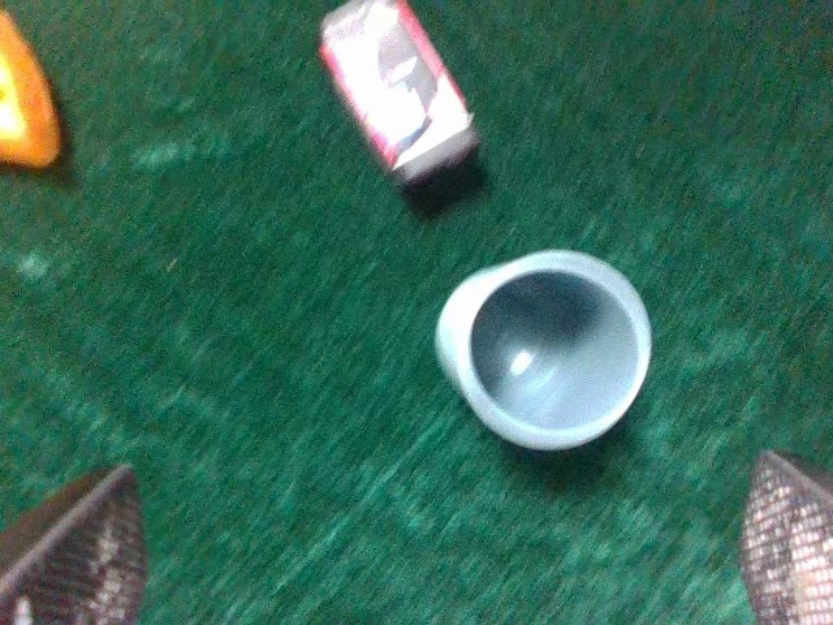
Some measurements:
How distant is the cup @ (x=544, y=332) from the gripper fingertips? A rough figure will do.
Answer: 27 cm
